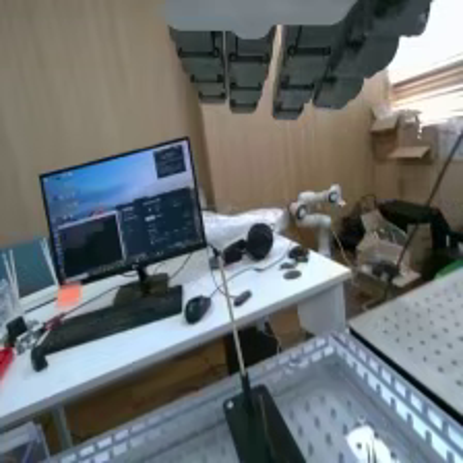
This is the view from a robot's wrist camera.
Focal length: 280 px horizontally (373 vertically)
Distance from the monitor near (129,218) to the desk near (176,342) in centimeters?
45 cm
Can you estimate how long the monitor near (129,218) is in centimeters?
52 cm
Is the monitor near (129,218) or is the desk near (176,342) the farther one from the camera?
The monitor
